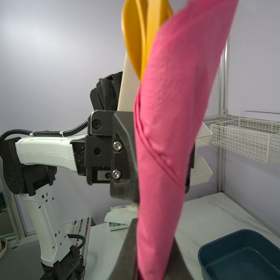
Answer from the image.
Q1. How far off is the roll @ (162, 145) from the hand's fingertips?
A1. 0.063 m

